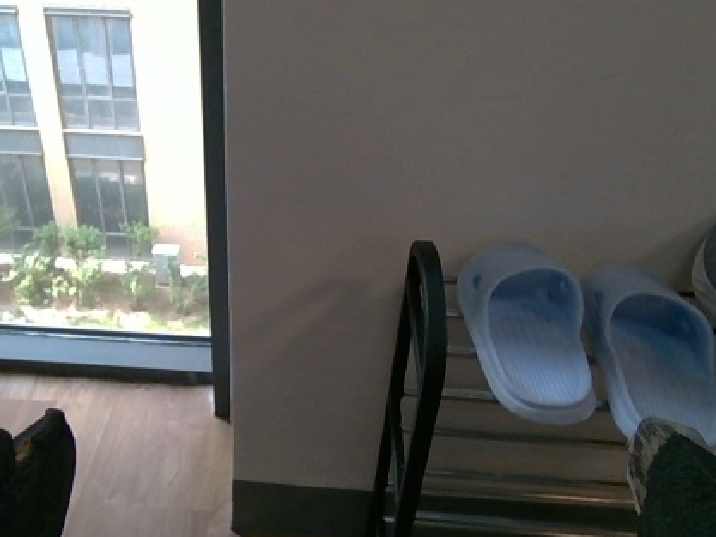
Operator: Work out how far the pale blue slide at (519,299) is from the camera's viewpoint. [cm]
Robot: 58.1 cm
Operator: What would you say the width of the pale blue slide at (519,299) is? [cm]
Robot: 8.7 cm
